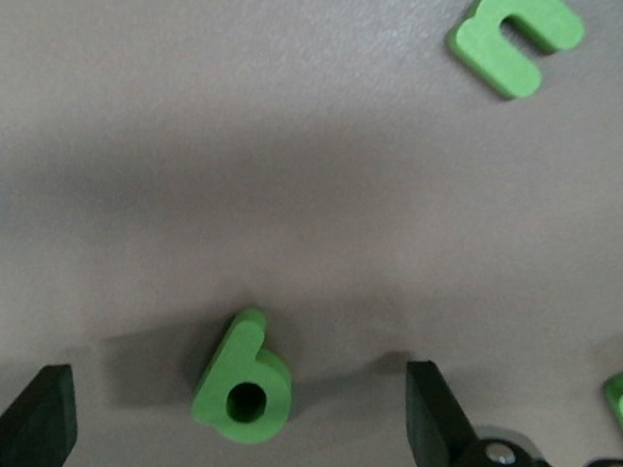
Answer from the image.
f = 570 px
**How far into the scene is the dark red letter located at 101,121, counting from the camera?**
I can't spot any dark red letter.

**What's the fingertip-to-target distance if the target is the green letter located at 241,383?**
Around 0.3 inches

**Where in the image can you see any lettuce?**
I can't see the lettuce here.

